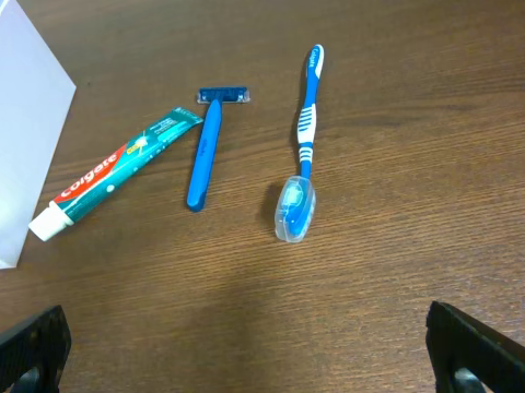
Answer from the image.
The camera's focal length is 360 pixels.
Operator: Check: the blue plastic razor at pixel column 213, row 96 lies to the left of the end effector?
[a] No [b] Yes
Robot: [b] Yes
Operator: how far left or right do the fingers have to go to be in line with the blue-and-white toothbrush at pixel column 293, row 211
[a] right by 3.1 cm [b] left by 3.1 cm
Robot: [a] right by 3.1 cm
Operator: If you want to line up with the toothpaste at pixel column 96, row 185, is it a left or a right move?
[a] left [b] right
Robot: [a] left
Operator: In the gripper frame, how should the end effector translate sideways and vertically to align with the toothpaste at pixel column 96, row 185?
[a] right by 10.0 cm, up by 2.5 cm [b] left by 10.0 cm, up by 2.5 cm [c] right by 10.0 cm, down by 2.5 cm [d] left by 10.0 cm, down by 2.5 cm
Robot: [d] left by 10.0 cm, down by 2.5 cm
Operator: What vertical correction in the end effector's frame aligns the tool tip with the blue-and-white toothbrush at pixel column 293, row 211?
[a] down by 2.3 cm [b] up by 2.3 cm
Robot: [a] down by 2.3 cm
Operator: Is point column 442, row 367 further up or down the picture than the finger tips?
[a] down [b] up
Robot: [a] down
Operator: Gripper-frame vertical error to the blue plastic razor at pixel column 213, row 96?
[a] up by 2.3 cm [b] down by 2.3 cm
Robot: [a] up by 2.3 cm
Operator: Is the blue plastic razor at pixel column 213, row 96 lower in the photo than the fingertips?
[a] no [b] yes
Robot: [a] no
